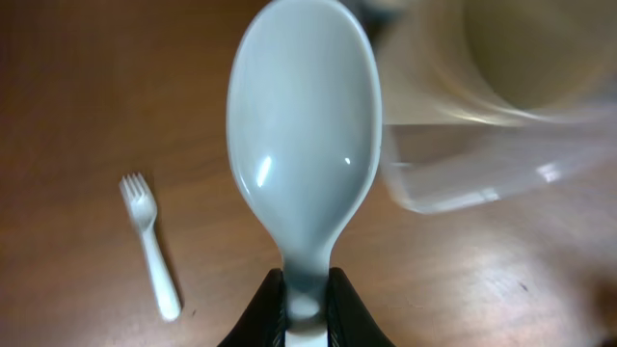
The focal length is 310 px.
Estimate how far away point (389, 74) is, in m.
0.32
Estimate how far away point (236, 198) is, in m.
0.33
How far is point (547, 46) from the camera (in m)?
0.33
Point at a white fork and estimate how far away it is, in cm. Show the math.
Location: (138, 196)
Opposite edges: (131, 174), (177, 317)
Span in the image = √((177 − 131)² + (317 − 174)²) = 150 px
True span ≈ 16.1 cm
Depth = focal length × true span ÷ span in the image = 310 × 16.1 ÷ 150 = 33.3 cm
